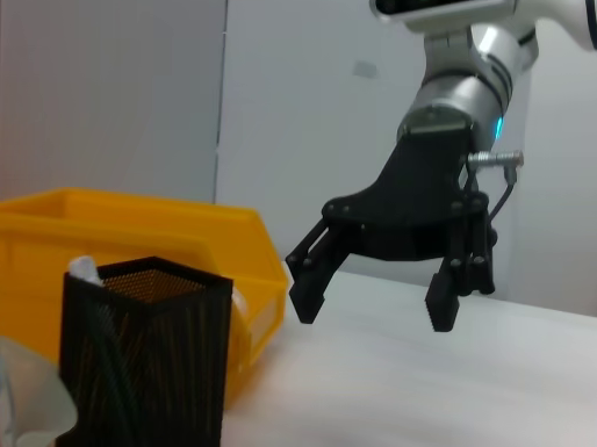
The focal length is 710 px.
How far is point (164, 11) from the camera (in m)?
0.821
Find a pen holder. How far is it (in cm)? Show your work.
Location: (145, 336)
Edge pixels: (61, 351), (227, 355)
Size in the image = √((227 - 61)² + (355 - 351)²) = 166 px
Actual size ≈ 9.5 cm
Distance from the camera = focal length × actual size / size in the image = 710 × 9.5 / 166 = 40.6 cm
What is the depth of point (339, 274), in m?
0.885
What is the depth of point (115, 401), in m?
0.387
